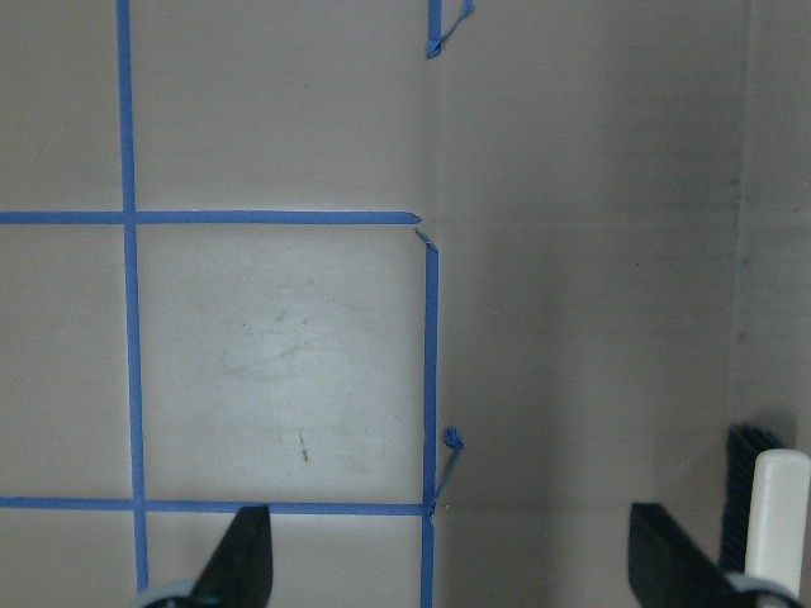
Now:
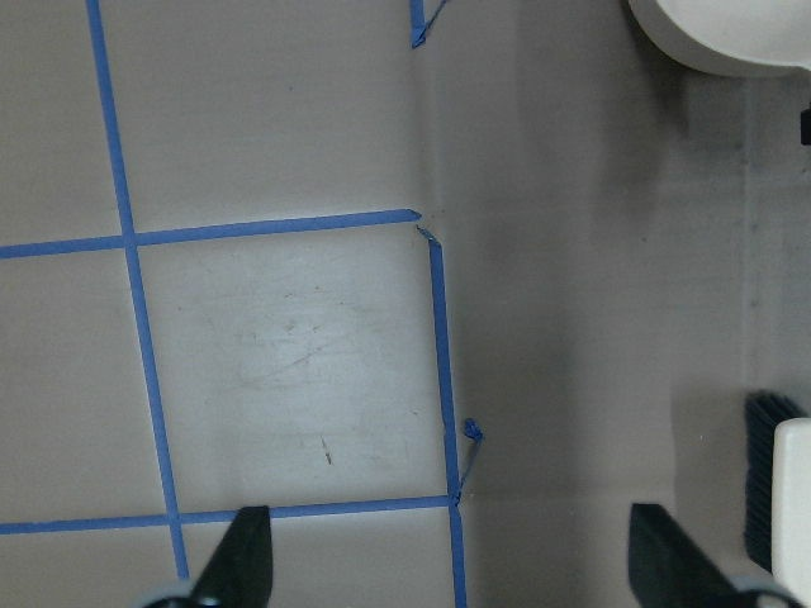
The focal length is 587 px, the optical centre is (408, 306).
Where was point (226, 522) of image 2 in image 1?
[193, 513]
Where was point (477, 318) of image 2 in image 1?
[467, 326]
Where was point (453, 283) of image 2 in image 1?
[446, 289]
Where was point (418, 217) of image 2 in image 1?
[418, 221]
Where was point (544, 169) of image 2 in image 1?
[545, 185]
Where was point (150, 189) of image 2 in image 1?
[155, 168]
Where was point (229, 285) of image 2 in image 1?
[224, 271]
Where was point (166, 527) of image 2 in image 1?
[130, 513]
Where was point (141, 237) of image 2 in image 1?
[141, 215]
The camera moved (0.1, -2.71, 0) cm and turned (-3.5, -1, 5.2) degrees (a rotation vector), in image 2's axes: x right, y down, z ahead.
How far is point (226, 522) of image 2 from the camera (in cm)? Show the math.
Same point in image 1: (193, 513)
Lens distortion: small
With the camera's turn undone = (193, 513) rotated by (3.5, 1, -5.2) degrees = (226, 490)
Disparity in y = 490 − 522 = -32 px
Pixels from centre = 490 − 306 = 184 px
Depth = (focal length × move down − pixels from centre × move ahead) ÷ disparity = (587 × (-2.71) − 184 × 0) ÷ (-32) = (-1590.77 − 0) ÷ (-32) = -1590.77 ÷ (-32) = 49.7 cm
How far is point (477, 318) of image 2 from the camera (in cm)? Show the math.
Same point in image 1: (467, 326)
Lens distortion: small
With the camera's turn undone = (467, 326) rotated by (3.5, 1, -5.2) degrees = (477, 284)
Disparity in y = 284 − 318 = -34 px
Pixels from centre = 284 − 306 = -22 px
Depth = (focal length × move down − pixels from centre × move ahead) ÷ disparity = (587 × (-2.71) − (-22) × 0) ÷ (-34) = (-1590.77 − 0) ÷ (-34) = -1590.77 ÷ (-34) = 46.8 cm
